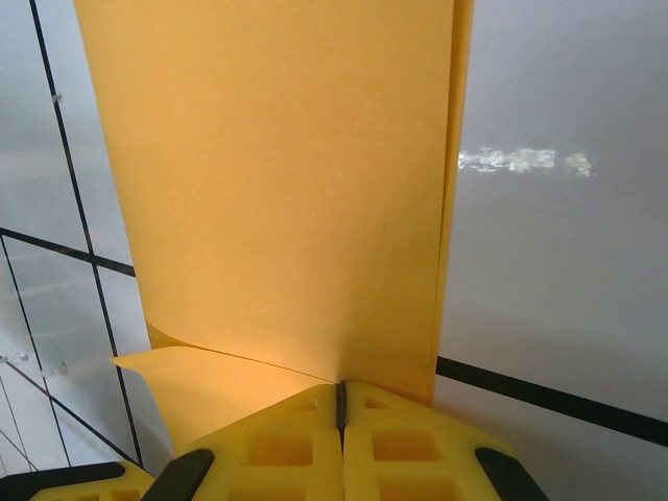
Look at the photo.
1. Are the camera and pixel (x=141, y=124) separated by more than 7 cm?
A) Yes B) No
A
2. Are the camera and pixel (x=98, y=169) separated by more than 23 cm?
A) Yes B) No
B
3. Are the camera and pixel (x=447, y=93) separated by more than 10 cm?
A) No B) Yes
A
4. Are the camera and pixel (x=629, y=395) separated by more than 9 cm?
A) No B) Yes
A
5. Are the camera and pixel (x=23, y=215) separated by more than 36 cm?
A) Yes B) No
B
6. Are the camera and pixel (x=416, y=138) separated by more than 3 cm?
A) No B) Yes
B
